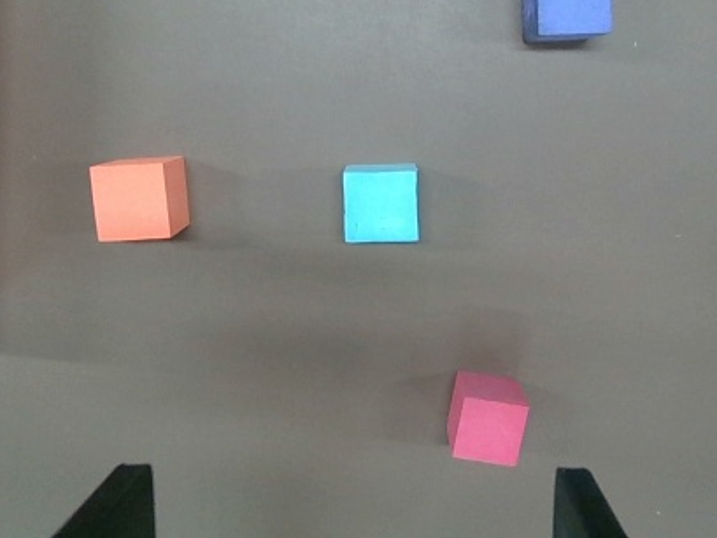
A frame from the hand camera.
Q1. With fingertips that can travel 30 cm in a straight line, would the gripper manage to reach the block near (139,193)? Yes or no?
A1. No.

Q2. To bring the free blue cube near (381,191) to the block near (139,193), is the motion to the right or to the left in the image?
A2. Left.

